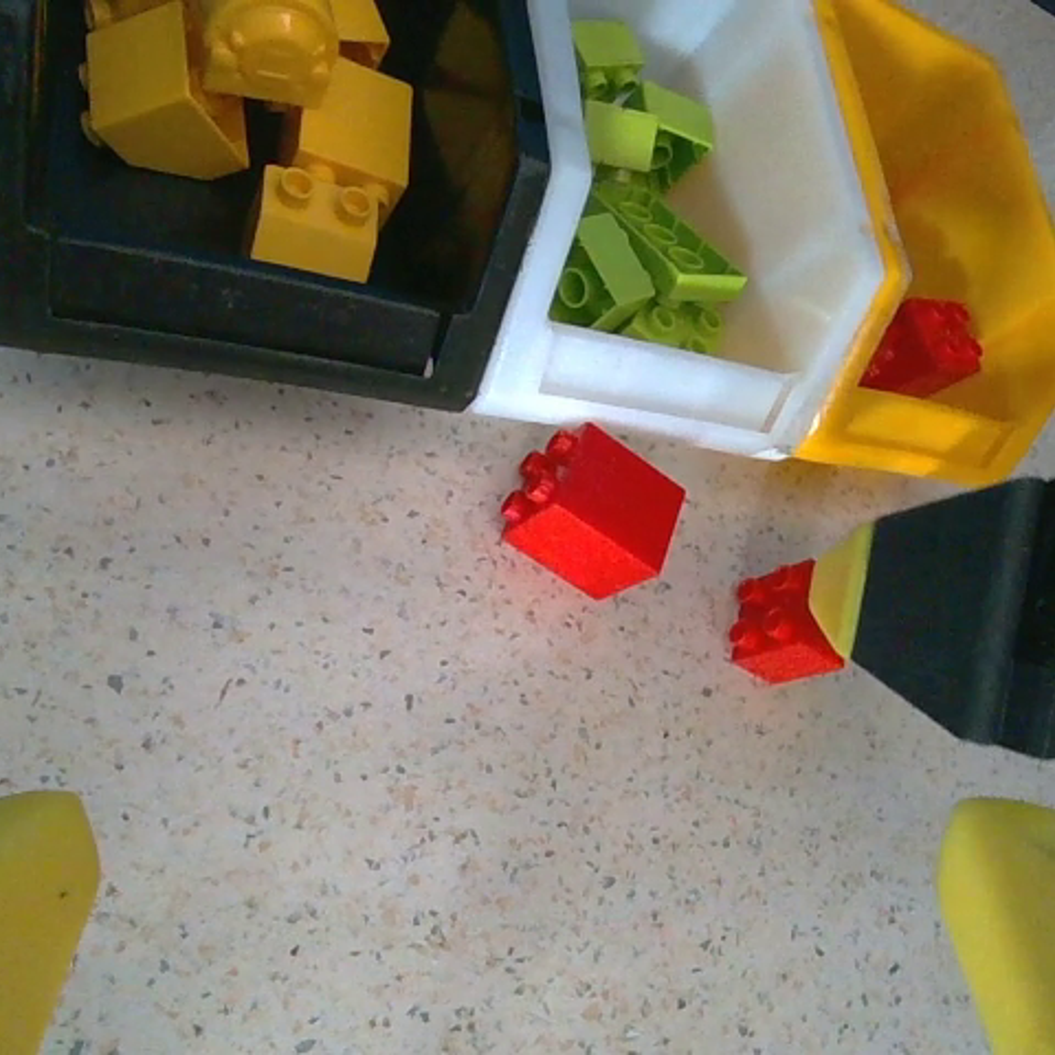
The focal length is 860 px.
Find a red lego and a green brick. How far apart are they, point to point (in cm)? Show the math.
Red lego: at (592, 515), depth ≈ 23.9 cm
Green brick: at (620, 132), depth ≈ 29.5 cm
Offset across the image ≈ 13.4 cm
Depth offset = 29.5 - 23.9 = 5.6 cm
Straight-line distance = sqrt(offset across the image^2 + depth offset^2) = sqrt(13.4^2 + 5.6^2) = 14.5 cm
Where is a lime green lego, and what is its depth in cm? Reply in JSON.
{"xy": [605, 286], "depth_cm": 26.9}
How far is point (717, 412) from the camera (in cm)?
27.0
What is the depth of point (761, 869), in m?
0.267
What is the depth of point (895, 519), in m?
0.209
